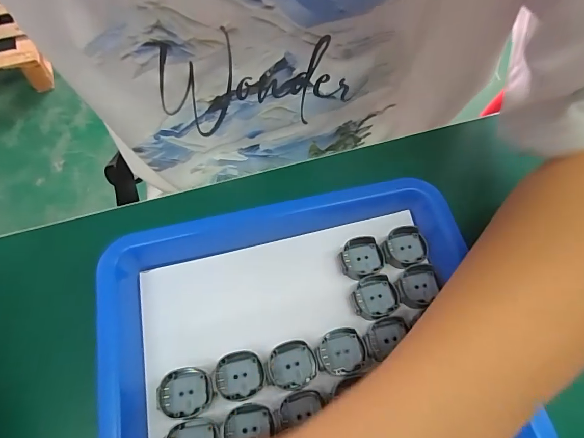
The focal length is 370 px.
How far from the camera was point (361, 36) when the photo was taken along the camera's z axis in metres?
0.222

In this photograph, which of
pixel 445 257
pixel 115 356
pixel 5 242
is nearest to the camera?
pixel 115 356

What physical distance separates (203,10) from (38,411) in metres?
0.265

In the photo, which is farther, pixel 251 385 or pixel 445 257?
pixel 445 257

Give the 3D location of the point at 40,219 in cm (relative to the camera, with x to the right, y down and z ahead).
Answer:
(-73.2, 0.1, 107.4)

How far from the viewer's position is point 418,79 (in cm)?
26.3

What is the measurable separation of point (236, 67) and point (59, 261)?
193 millimetres

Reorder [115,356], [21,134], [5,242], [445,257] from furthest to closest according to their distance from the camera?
[21,134], [5,242], [445,257], [115,356]

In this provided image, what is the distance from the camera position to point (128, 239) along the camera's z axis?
224mm

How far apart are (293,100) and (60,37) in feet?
0.471

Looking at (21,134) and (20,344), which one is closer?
(20,344)

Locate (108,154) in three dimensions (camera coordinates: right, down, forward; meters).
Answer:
(-0.593, -0.210, 1.193)

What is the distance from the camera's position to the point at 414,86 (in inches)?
10.58

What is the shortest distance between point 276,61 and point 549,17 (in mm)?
150

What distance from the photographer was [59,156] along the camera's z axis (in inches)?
46.59

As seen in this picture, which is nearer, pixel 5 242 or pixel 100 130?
pixel 5 242

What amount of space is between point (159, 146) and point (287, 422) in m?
0.197

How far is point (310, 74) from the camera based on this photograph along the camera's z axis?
250 millimetres

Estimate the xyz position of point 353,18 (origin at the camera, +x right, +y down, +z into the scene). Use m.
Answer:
(0.036, -0.116, 0.213)

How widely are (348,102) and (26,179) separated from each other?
123.0 centimetres

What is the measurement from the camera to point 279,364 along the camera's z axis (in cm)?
20.8

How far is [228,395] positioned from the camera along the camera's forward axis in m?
0.200

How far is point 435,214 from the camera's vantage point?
0.771 ft
